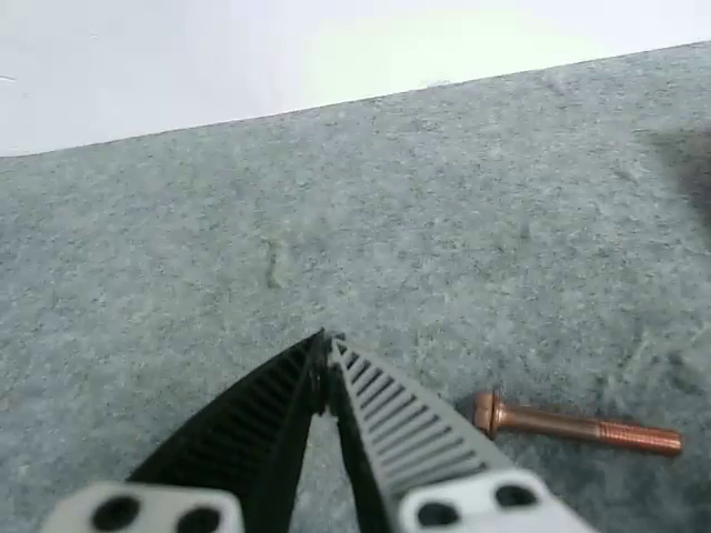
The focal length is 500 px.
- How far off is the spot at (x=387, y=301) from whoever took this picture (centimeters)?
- 24.3 cm
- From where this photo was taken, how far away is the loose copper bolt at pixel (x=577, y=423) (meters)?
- 0.179 m
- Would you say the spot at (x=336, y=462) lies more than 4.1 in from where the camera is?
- Yes
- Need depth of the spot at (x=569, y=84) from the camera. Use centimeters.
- 36.6 cm
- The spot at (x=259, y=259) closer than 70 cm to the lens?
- Yes
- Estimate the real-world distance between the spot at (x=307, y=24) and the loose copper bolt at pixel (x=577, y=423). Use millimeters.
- 308 mm
